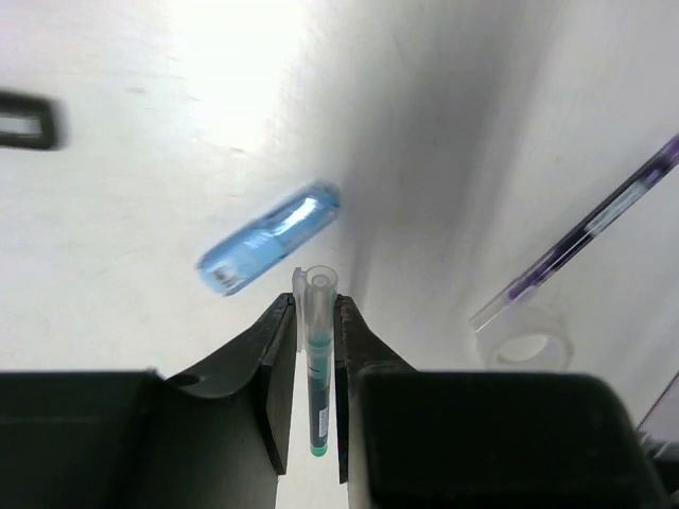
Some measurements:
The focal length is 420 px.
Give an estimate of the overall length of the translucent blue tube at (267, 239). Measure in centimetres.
Roughly 8.7 cm
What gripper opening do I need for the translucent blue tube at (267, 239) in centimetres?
Roughly 2.5 cm
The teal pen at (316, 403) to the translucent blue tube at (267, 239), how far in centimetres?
Roughly 8.6 cm
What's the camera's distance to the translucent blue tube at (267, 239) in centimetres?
Roughly 21.7 cm
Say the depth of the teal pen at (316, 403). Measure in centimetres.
Roughly 18.1 cm
